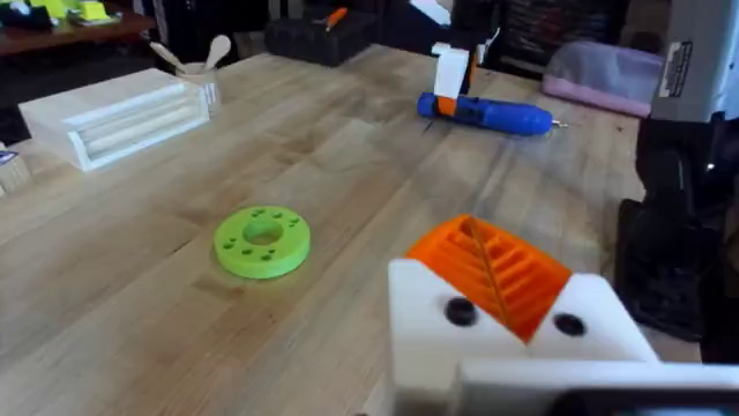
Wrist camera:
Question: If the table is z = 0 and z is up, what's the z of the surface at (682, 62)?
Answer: 19.5 cm

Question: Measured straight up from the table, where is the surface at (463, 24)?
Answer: 15.2 cm

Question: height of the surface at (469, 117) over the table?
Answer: 1.8 cm

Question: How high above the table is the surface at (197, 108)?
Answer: 2.2 cm

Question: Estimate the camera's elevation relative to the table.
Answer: 29.0 cm

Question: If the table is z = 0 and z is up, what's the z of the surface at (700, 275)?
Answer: 1.8 cm

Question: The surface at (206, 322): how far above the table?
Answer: 0.0 cm

